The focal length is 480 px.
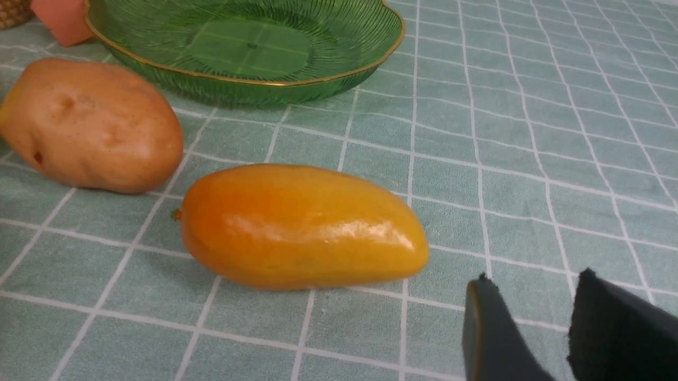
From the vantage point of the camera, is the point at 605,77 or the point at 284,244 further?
the point at 605,77

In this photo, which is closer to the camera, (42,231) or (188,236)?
(188,236)

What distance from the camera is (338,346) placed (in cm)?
22.5

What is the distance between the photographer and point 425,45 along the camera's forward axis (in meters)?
0.462

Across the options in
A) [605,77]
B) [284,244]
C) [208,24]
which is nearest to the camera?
[284,244]

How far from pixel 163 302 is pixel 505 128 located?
279mm

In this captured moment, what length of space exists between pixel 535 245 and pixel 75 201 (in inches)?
10.44

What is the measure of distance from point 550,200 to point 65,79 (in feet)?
0.966

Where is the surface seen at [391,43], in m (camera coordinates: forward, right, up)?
(0.383, 0.034, 0.124)

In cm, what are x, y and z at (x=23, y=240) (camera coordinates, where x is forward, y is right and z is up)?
(24.2, -16.3, -2.1)

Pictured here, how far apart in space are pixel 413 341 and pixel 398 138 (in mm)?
160

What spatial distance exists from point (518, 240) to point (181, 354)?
198 millimetres

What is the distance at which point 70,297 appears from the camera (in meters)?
0.224

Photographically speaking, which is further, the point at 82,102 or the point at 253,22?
the point at 253,22

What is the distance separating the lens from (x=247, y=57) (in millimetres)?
400

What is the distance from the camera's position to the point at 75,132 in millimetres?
236

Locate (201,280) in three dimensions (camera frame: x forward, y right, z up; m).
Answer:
(0.240, -0.074, -0.041)

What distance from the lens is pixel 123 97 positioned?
9.66 inches

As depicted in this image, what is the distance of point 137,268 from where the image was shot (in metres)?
0.240

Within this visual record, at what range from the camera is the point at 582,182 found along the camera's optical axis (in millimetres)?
342

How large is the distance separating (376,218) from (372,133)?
14.0cm

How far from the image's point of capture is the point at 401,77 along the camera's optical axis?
1.353ft

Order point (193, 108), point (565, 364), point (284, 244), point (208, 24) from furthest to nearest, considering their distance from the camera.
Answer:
point (208, 24), point (193, 108), point (565, 364), point (284, 244)
